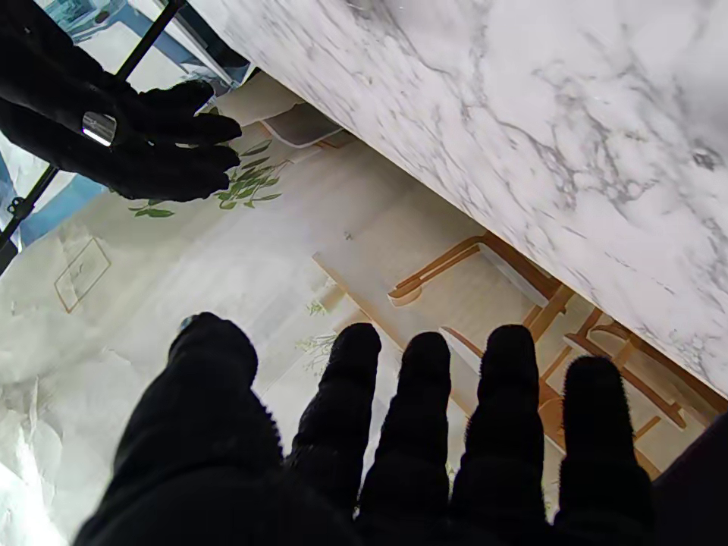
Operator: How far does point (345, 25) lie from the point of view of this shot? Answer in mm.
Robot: about 327 millimeters
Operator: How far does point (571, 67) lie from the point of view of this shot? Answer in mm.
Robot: about 172 millimeters
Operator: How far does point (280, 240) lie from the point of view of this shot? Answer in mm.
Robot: about 683 millimeters
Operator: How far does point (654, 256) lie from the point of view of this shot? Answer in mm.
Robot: about 241 millimeters
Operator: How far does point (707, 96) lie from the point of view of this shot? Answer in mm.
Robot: about 132 millimeters
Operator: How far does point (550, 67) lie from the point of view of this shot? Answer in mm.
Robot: about 183 millimeters
